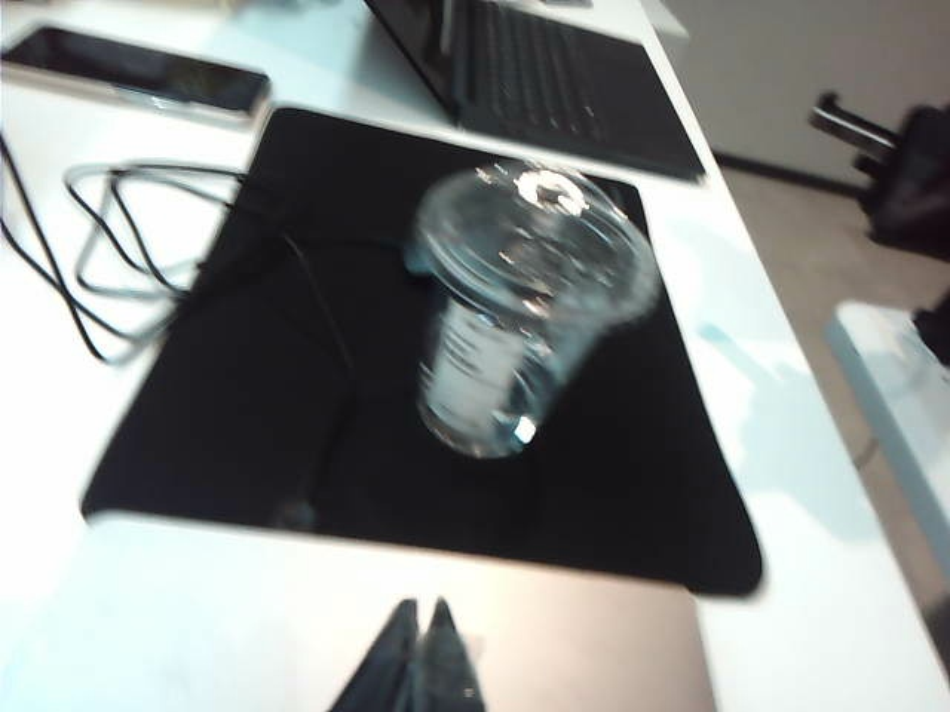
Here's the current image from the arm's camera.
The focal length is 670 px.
Query: Can you work out the 3D position of the laptop lid relative to the camera? Please use x right, y down, z forward and give the numbers in mm.
Result: (33, 105, 245)
Query: What is the position of the phone in mm, measured from the camera along the axes x right, y down, z forward?
Result: (-241, -200, 463)
Query: position of the cup wrt camera, x right, y down, z forward, units mm?
Result: (12, -16, 231)
Query: Locate the open black laptop in 3D relative to the camera. Output x, y, z in mm, where the axes are x right, y down, z forward.
Result: (60, -284, 657)
